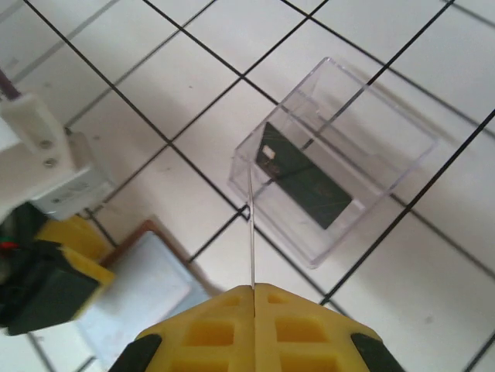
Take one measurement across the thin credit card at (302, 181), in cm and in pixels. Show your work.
True size ≈ 8.3 cm
Endpoints: (261, 143), (339, 214)
Size in the image = √((339 − 261)² + (214 − 143)²) = 105 px
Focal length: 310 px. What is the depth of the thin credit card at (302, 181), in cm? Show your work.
Distance = focal length × true size ÷ size in the image = 310 × 8.3 ÷ 105 = 24.5 cm
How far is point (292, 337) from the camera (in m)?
0.071
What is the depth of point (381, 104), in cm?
28.4
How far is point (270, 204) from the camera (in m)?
0.267
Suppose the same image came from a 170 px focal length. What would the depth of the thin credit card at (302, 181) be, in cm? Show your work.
Distance = focal length × true size ÷ size in the image = 170 × 8.3 ÷ 105 = 13.4 cm
